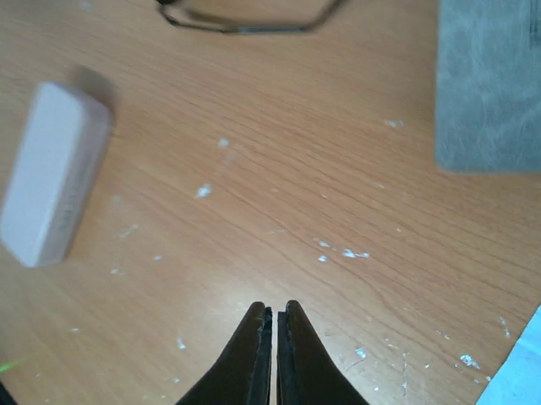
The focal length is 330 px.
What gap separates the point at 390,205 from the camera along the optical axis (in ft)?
0.618

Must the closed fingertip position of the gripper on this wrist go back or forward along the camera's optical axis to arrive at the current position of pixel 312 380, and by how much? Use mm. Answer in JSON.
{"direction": "back", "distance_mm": 40}

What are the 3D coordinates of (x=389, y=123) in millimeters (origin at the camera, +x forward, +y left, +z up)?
(188, -68, 44)

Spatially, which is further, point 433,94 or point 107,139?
point 107,139

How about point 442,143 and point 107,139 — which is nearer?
point 442,143

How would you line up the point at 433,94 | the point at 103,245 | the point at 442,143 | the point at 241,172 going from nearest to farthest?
the point at 442,143
the point at 433,94
the point at 241,172
the point at 103,245

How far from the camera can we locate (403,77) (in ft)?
0.604

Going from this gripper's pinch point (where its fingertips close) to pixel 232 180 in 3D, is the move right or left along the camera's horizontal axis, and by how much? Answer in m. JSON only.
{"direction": "left", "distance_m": 0.028}

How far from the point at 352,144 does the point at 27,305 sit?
0.374 m

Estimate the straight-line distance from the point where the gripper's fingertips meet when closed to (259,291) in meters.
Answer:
0.134

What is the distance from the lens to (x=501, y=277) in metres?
0.165

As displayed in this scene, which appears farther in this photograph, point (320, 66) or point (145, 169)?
point (145, 169)

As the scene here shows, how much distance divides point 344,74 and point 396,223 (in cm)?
9.3

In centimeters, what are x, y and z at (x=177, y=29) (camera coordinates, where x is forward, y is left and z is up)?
(25.5, 7.2, 13.4)

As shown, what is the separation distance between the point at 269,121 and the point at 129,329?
21.2cm

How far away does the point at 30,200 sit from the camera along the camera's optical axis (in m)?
0.292

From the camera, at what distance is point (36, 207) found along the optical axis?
28.9cm

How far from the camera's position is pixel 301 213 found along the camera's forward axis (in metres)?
0.212

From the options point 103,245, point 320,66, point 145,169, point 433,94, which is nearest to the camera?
point 433,94

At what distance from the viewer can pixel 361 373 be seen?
0.644 feet

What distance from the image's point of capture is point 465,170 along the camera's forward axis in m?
0.144

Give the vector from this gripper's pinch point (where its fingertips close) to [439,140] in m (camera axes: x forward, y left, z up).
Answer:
(0.050, -0.074, 0.060)

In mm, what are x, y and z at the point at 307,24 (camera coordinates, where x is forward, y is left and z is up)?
(208, -24, 112)

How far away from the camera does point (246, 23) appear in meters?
0.228

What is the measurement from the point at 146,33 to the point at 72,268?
0.226m

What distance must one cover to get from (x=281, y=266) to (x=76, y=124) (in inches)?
7.83

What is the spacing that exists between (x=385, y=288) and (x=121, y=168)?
23.0 centimetres
